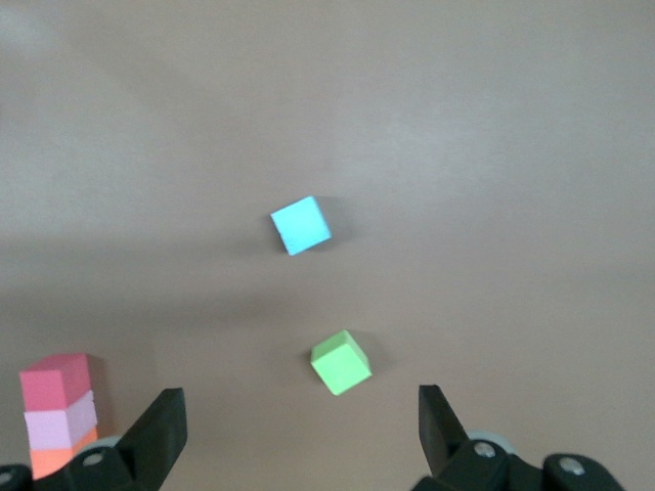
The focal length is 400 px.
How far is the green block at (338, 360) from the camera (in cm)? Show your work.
True span ≈ 7.4 cm
Edge pixels: (326, 340), (353, 385)
Span in the image = √((353 − 326)² + (385 − 340)²) = 52 px
Depth = focal length × true span / span in the image = 400 × 7.4 / 52 = 56.9 cm
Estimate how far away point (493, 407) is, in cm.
62.3
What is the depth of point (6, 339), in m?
0.61
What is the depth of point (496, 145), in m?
0.56
